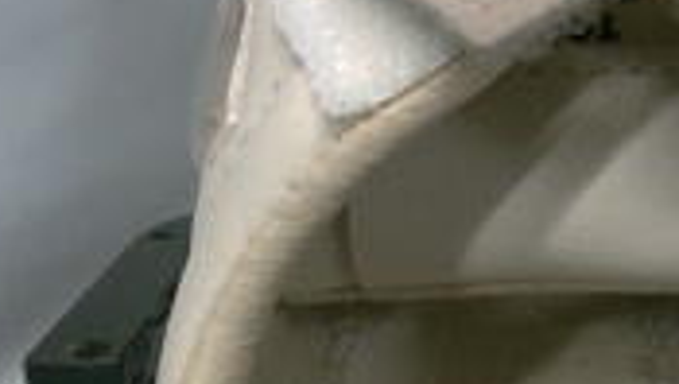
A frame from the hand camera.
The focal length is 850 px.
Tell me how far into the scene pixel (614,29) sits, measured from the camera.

6.1 centimeters.

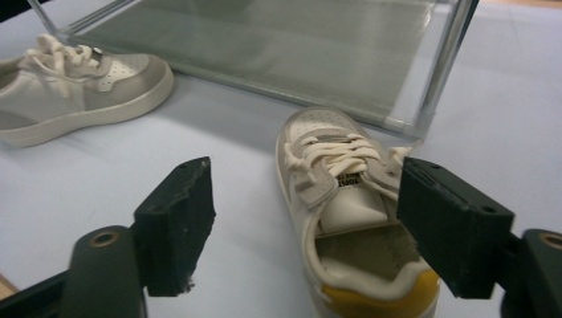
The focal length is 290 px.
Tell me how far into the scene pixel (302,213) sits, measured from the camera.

13.8 centimeters.

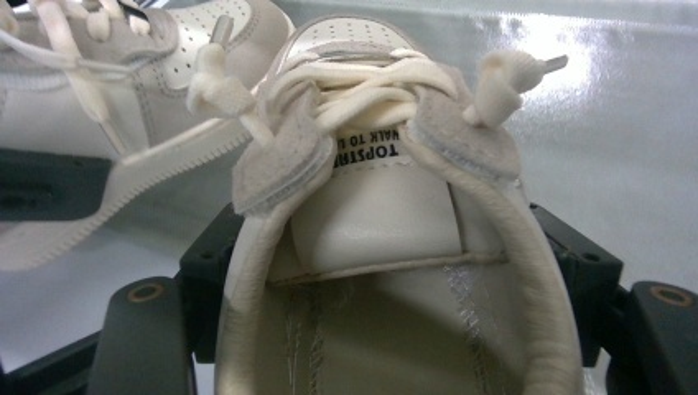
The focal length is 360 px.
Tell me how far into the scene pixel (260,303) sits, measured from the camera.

6.5 centimeters.

